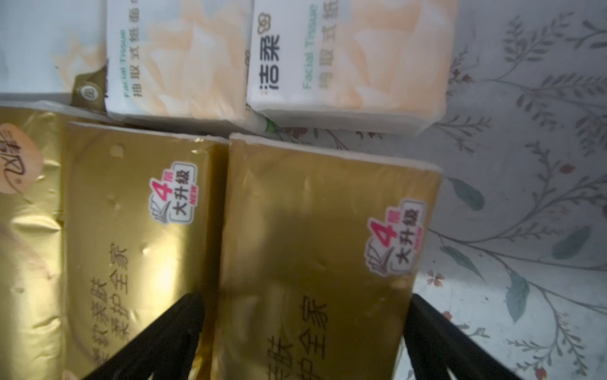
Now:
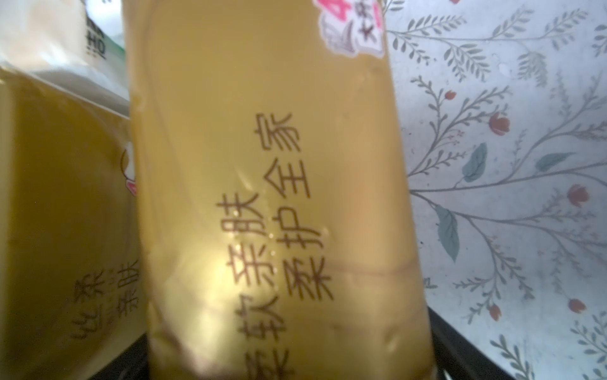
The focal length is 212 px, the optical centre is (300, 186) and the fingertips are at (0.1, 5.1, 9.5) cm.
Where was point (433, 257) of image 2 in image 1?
[494, 313]
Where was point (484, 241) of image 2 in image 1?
[552, 315]
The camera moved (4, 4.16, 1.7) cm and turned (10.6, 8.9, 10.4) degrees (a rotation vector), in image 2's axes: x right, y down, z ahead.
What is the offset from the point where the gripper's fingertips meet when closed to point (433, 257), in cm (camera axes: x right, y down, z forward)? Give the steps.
In image 1: (494, 313)
Lens distortion: small, but non-square pixels can throw off triangulation
Estimated depth ≈ 12.4 cm
Right of the camera ≈ 7.8 cm
Down from the camera ≈ 3.9 cm
Offset = (right, down, depth) − fingertips = (7.8, 3.9, 12.4) − (0.1, 5.1, 9.5) = (7.7, -1.2, 2.9) cm
Between the fingers? no
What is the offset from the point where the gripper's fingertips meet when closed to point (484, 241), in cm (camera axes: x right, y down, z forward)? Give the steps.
In image 1: (552, 315)
Lens distortion: small, but non-square pixels can throw off triangulation
Estimated depth ≈ 12.3 cm
Right of the camera ≈ 10.7 cm
Down from the camera ≈ 3.0 cm
Offset = (right, down, depth) − fingertips = (10.7, 3.0, 12.3) − (0.1, 5.1, 9.5) = (10.6, -2.1, 2.8) cm
Between the fingers? no
